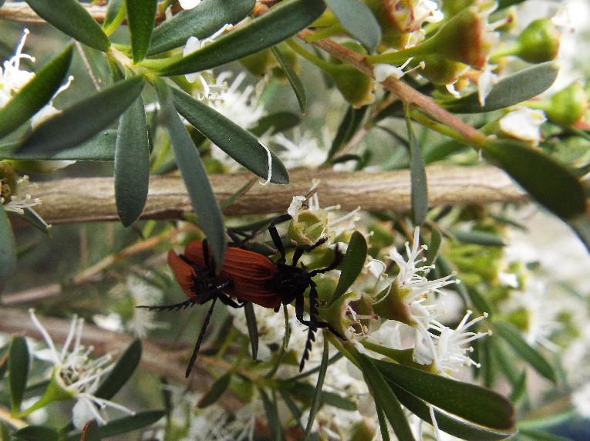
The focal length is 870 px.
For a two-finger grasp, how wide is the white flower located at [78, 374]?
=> Around 1.2 centimetres
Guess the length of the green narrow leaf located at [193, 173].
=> Around 1.7 centimetres
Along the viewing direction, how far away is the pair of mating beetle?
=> Around 9.0 centimetres
